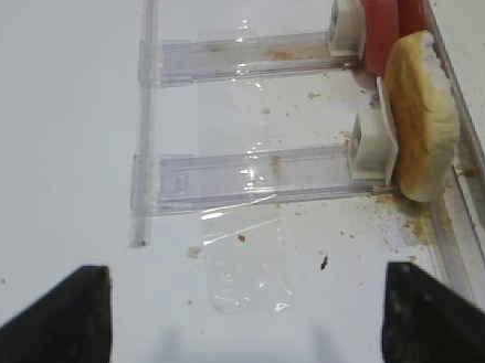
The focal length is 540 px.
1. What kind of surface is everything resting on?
Things are resting on a pale, whitish surface with brown crumbs and smudges on it.
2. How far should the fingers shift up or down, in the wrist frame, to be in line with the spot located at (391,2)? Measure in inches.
Up 1.9 in.
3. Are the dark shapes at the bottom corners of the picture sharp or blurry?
Blurry
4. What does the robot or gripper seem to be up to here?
It seems to be handling food, since a bread-like item sits in a rack of clear strips and white blocks, though the exact task isn't clear.
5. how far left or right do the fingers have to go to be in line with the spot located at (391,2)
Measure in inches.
Right 3.4 in.
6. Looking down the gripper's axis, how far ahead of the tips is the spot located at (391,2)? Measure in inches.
~8.8 in.
